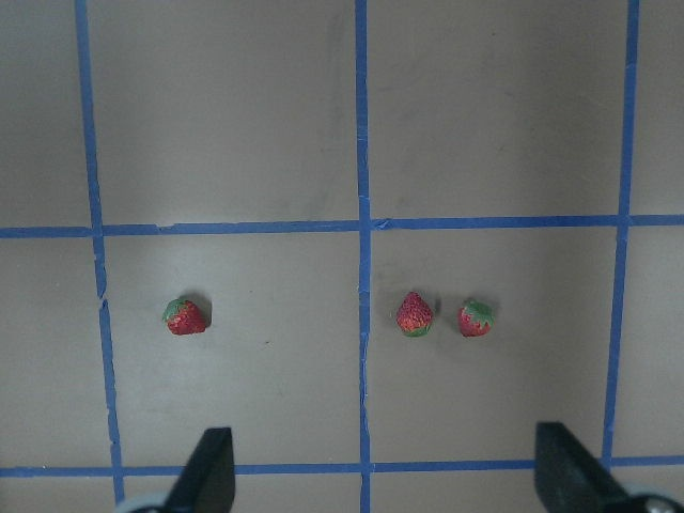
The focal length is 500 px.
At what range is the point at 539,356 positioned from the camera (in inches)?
18.42

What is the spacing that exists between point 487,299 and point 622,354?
14.0 cm

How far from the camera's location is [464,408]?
0.475 metres

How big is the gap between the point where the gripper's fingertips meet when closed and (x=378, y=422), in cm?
33.3

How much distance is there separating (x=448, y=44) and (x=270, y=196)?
202 millimetres

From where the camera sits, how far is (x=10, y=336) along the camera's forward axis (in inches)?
18.20

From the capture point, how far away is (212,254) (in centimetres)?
45.2

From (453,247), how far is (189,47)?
0.951ft

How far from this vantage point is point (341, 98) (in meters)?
0.432

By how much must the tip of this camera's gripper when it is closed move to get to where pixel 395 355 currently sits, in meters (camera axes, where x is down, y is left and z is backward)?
(0.033, -0.037, -0.307)

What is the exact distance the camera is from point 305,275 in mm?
455

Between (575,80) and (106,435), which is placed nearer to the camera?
(575,80)

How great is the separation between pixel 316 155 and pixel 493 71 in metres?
0.169

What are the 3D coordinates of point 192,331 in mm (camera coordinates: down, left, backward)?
(66, 135, -444)

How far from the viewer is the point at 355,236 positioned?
45.0 centimetres

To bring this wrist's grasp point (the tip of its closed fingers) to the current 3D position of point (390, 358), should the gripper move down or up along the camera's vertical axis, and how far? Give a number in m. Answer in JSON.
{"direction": "down", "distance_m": 0.037}

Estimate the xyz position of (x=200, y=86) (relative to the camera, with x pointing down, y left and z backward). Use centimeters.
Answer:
(-15.0, 12.4, -43.0)

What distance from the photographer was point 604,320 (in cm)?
46.2

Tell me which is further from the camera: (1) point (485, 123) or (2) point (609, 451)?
(2) point (609, 451)

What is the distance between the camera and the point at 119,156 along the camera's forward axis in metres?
0.438

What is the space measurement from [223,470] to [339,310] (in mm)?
328

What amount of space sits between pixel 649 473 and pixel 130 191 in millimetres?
562

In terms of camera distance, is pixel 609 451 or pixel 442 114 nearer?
pixel 442 114

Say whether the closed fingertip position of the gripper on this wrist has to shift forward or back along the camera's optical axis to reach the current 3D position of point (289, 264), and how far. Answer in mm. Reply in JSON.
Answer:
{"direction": "forward", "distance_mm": 293}

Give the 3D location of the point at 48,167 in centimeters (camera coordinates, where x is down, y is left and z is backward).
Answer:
(-8.1, 26.2, -44.0)
